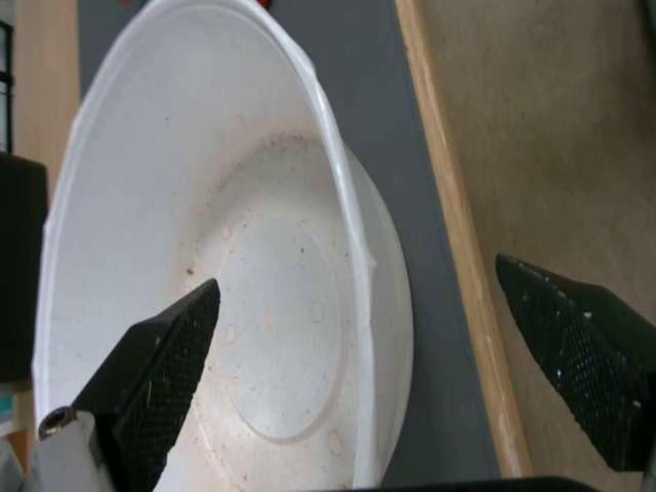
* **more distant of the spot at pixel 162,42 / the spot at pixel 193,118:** The spot at pixel 193,118
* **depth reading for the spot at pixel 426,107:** 0.195 meters
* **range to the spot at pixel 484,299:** 0.181 meters
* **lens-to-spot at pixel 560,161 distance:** 0.771 meters
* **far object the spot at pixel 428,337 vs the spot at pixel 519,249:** The spot at pixel 519,249
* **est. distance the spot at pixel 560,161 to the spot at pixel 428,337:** 0.779 meters
